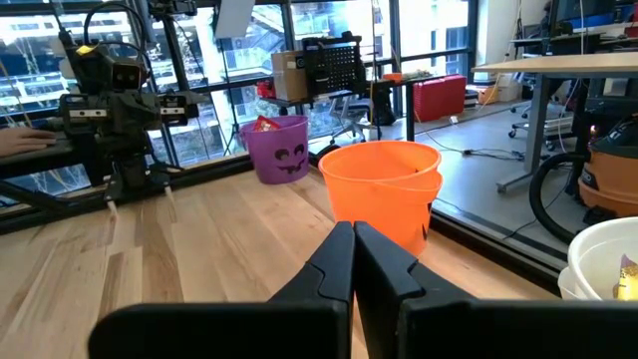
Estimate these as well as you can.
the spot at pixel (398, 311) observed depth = 61 mm
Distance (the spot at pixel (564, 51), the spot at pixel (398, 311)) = 3632 mm
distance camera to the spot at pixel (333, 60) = 2516 mm
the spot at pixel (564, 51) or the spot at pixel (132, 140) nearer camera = the spot at pixel (132, 140)
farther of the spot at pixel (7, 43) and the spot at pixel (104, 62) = the spot at pixel (7, 43)
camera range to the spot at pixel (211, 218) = 551 mm
